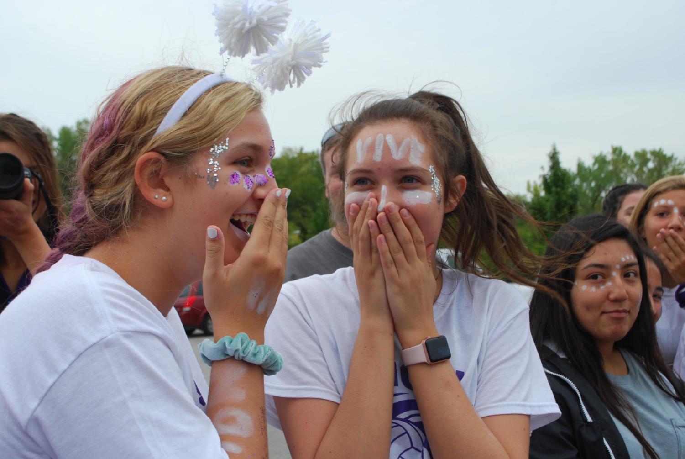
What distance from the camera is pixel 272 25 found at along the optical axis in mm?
2000

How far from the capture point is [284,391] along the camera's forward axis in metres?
1.78

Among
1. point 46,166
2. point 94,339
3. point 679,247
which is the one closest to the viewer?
point 94,339

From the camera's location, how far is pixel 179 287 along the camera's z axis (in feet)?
5.72

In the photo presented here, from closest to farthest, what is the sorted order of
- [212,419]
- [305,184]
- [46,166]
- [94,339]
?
[94,339], [212,419], [46,166], [305,184]

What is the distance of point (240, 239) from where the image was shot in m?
1.75

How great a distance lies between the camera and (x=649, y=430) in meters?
2.74

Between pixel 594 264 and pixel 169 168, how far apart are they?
225 cm

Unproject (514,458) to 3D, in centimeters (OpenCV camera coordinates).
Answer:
(51, 68, 172)

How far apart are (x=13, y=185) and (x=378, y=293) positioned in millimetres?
1780

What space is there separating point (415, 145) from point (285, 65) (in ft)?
1.84

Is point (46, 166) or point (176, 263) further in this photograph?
point (46, 166)

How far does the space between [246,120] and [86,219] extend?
0.57 m

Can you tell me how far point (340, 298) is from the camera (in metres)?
2.04

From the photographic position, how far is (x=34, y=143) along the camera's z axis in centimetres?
294

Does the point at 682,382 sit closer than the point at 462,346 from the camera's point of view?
No

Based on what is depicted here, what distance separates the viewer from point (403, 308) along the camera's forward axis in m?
1.89

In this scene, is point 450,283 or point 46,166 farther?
point 46,166

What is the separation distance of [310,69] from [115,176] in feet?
2.76

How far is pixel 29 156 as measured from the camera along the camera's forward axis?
2.90 meters

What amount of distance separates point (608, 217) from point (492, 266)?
1.04 m

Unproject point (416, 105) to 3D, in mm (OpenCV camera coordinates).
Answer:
(299, -499, 2314)

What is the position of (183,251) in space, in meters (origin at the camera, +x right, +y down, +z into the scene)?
(-0.46, 0.06, 1.66)
